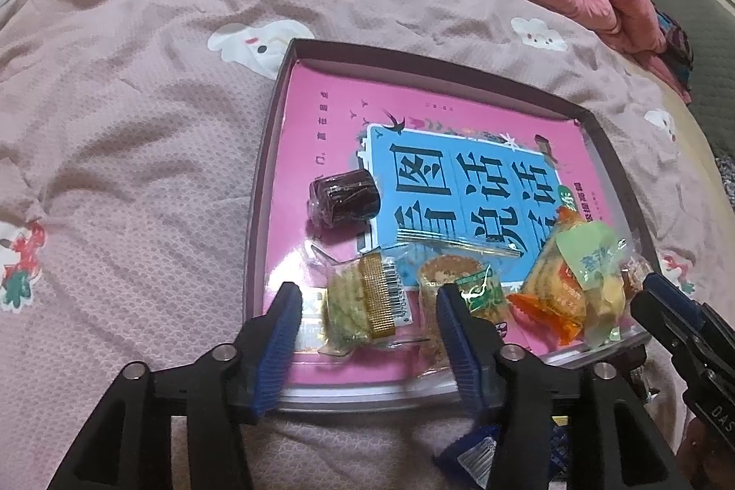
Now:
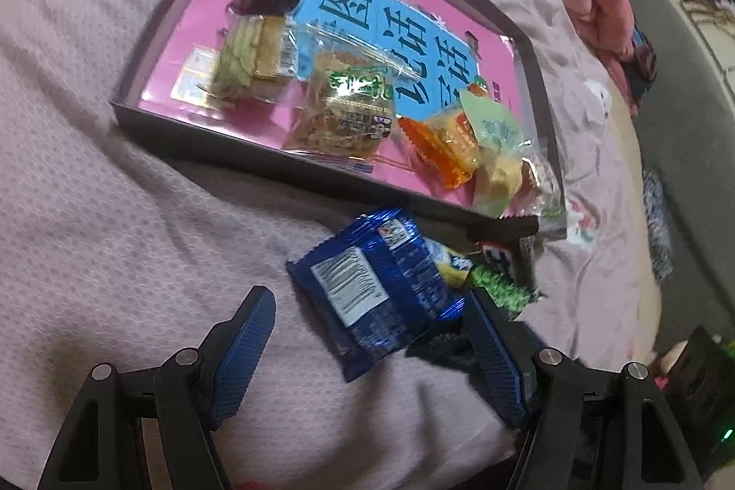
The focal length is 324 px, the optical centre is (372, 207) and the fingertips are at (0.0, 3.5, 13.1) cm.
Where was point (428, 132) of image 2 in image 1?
[537, 302]
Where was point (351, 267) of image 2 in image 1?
[492, 456]
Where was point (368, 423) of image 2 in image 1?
out of view
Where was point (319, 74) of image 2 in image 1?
[427, 290]
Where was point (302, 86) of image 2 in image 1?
[412, 297]
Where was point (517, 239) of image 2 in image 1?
[630, 371]
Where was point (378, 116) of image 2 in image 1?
[496, 323]
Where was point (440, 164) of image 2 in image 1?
[551, 322]
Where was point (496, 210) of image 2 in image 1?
[606, 333]
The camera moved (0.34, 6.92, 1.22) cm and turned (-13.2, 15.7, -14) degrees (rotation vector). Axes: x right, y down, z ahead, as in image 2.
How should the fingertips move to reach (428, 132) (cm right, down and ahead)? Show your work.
Same point in image 1: (537, 302)
Lens distortion: too large to triangulate
Depth ≈ 17.4 cm
Right of the camera = (x - centre x) · depth / focal length = (428 - 372) · 17.4 / 324 = 3.0 cm
Down from the camera = (y - centre y) · depth / focal length = (132 - 207) · 17.4 / 324 = -4.0 cm
Offset = (right, down, depth) - fingertips = (3.0, -4.0, 17.4) - (0.0, 3.5, 13.1) = (3.0, -7.5, 4.3) cm
Is that point where the fingertips would close? no
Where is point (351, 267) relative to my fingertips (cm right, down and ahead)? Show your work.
Same point in image 1: (492, 456)
Lens distortion: too large to triangulate
Depth ≈ 13.0 cm
Right of the camera = (x - centre x) · depth / focal length = (351 - 372) · 13.0 / 324 = -0.8 cm
Down from the camera = (y - centre y) · depth / focal length = (267 - 207) · 13.0 / 324 = 2.4 cm
Offset = (right, down, depth) - fingertips = (-0.8, 2.4, 13.0) - (0.0, 3.5, 13.1) = (-0.8, -1.1, -0.1) cm
Is that point where the fingertips would close? maybe
